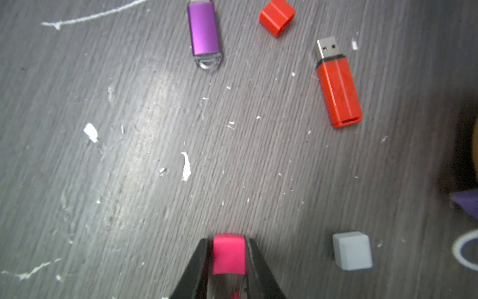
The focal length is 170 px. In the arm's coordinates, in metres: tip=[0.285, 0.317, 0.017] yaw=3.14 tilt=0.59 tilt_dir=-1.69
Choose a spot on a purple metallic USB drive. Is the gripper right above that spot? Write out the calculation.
Purple metallic USB drive: pixel (204, 34)
Going straight down, the gripper lands at: (231, 246)
Offset right in the picture ~ -0.017 m
Offset up in the picture ~ 0.117 m
Picture right, in the arm's axes = (cos(yaw), sin(yaw)) = (cos(3.14), sin(3.14)) = (-1.000, 0.002)
Picture up, in the arm's axes = (-sin(yaw), cos(yaw)) = (-0.002, -1.000)
Move = offset right * picture right + offset up * picture up = -0.017 * (-1.000, 0.002) + 0.117 * (-0.002, -1.000) = (0.017, -0.117) m
New position = tip + move = (0.285, 0.317) + (0.017, -0.117) = (0.302, 0.200) m
Distance to move = sqrt(0.017**2 + (-0.117)**2) = 0.118 m
Lined up (within 0.02 m)? 0.118 >= 0.02, so no
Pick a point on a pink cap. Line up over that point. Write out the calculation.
Pink cap: pixel (229, 259)
Going straight down, the gripper lands at: (231, 246)
Offset right in the picture ~ -0.001 m
Offset up in the picture ~ -0.004 m
Picture right, in the arm's axes = (cos(yaw), sin(yaw)) = (cos(3.14), sin(3.14)) = (-1.000, 0.002)
Picture up, in the arm's axes = (-sin(yaw), cos(yaw)) = (-0.002, -1.000)
Move = offset right * picture right + offset up * picture up = -0.001 * (-1.000, 0.002) + (-0.004) * (-0.002, -1.000) = (0.001, 0.004) m
New position = tip + move = (0.285, 0.317) + (0.001, 0.004) = (0.286, 0.321) m
Distance to move = sqrt(0.001**2 + 0.004**2) = 0.004 m
Lined up to begin with (within 0.02 m)? 0.004 < 0.02, so yes
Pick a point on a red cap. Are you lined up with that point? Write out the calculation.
Red cap: pixel (277, 16)
Going straight down, the gripper lands at: (231, 246)
Offset right in the picture ~ 0.029 m
Offset up in the picture ~ 0.128 m
Picture right, in the arm's axes = (cos(yaw), sin(yaw)) = (cos(3.14), sin(3.14)) = (-1.000, 0.002)
Picture up, in the arm's axes = (-sin(yaw), cos(yaw)) = (-0.002, -1.000)
Move = offset right * picture right + offset up * picture up = 0.029 * (-1.000, 0.002) + 0.128 * (-0.002, -1.000) = (-0.029, -0.128) m
New position = tip + move = (0.285, 0.317) + (-0.029, -0.128) = (0.256, 0.189) m
Distance to move = sqrt((-0.029)**2 + (-0.128)**2) = 0.131 m
Lined up (within 0.02 m)? 0.131 >= 0.02, so no
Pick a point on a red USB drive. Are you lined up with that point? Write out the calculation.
Red USB drive: pixel (338, 90)
Going straight down, the gripper lands at: (231, 246)
Offset right in the picture ~ 0.065 m
Offset up in the picture ~ 0.085 m
Picture right, in the arm's axes = (cos(yaw), sin(yaw)) = (cos(3.14), sin(3.14)) = (-1.000, 0.002)
Picture up, in the arm's axes = (-sin(yaw), cos(yaw)) = (-0.002, -1.000)
Move = offset right * picture right + offset up * picture up = 0.065 * (-1.000, 0.002) + 0.085 * (-0.002, -1.000) = (-0.065, -0.085) m
New position = tip + move = (0.285, 0.317) + (-0.065, -0.085) = (0.220, 0.232) m
Distance to move = sqrt((-0.065)**2 + (-0.085)**2) = 0.107 m
Lined up (within 0.02 m)? 0.107 >= 0.02, so no
